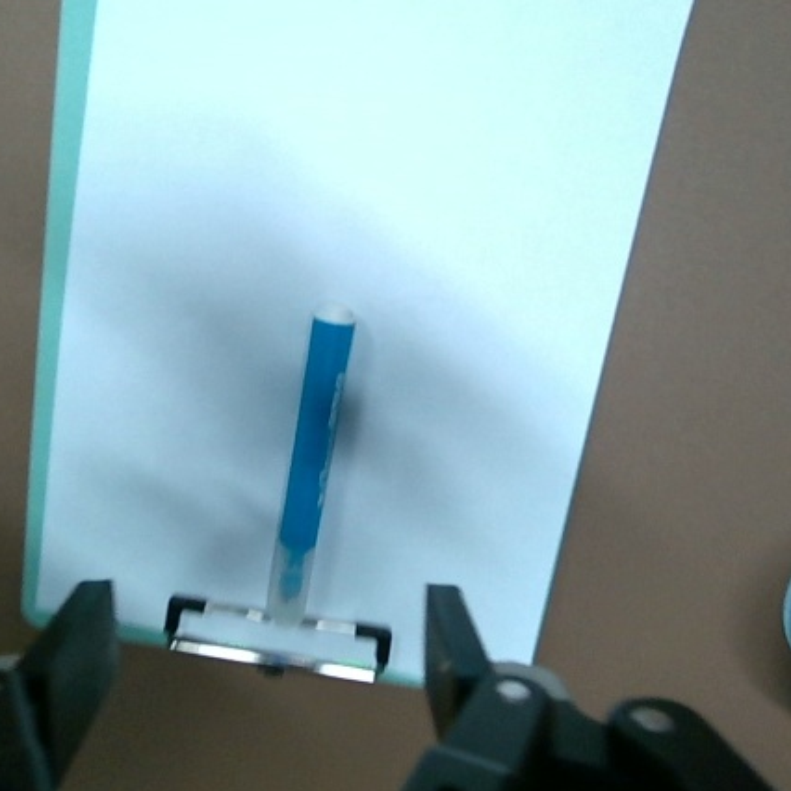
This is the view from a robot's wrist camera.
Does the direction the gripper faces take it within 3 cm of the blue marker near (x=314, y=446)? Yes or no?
yes
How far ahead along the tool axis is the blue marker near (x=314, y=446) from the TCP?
11.7 cm
